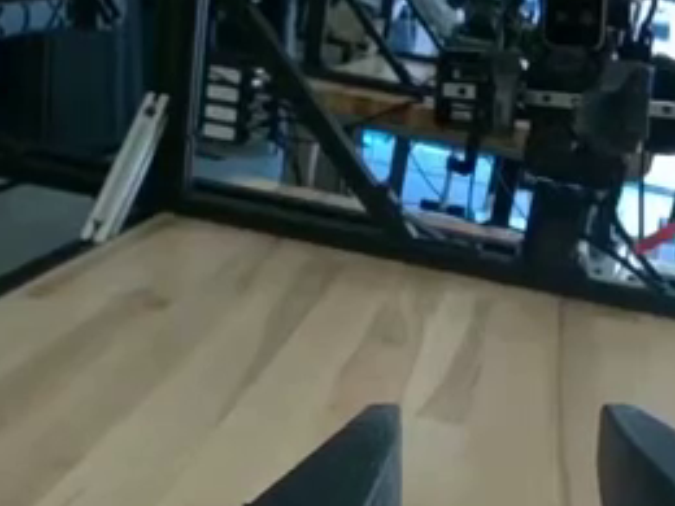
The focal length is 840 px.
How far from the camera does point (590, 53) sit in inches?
22.23

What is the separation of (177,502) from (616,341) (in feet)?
1.315

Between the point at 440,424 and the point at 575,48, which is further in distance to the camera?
the point at 575,48

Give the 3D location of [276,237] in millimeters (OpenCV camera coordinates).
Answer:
(-53, -13, 790)

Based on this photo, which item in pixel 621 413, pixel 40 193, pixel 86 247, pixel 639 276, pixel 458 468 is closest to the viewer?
pixel 621 413

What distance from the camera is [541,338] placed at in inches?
25.10

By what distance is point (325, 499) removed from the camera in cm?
7.6

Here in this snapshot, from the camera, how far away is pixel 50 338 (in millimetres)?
530

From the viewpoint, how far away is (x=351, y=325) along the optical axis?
2.002 ft

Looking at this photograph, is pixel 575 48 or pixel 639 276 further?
pixel 639 276

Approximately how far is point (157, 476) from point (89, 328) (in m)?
0.172

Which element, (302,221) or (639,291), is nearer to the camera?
(639,291)

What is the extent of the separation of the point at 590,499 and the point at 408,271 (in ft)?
1.153

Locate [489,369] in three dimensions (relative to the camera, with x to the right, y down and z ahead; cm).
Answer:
(10.5, 8.0, 56.5)

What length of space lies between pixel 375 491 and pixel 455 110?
1.770ft

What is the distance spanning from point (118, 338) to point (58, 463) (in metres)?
0.144

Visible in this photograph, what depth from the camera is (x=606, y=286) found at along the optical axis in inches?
28.88

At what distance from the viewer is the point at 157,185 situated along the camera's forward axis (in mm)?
804

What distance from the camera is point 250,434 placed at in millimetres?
449

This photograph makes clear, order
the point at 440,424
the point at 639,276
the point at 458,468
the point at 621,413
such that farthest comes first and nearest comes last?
1. the point at 639,276
2. the point at 440,424
3. the point at 458,468
4. the point at 621,413

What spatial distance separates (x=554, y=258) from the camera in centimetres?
74.3

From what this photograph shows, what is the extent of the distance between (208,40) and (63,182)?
19.8 cm

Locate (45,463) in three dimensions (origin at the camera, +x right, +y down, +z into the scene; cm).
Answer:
(-13.4, 9.8, 40.4)
